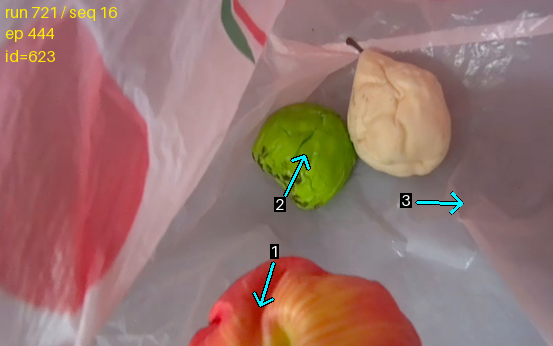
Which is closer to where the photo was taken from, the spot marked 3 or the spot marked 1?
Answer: spot marked 1
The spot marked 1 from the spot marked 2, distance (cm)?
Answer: 18.1
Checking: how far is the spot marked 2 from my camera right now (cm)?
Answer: 26.1
